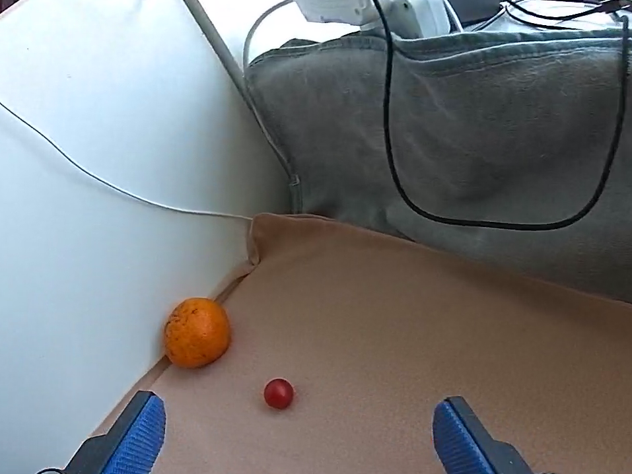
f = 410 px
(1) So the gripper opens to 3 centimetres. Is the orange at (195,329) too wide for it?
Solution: Yes.
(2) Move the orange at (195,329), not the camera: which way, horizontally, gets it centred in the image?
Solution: Right.
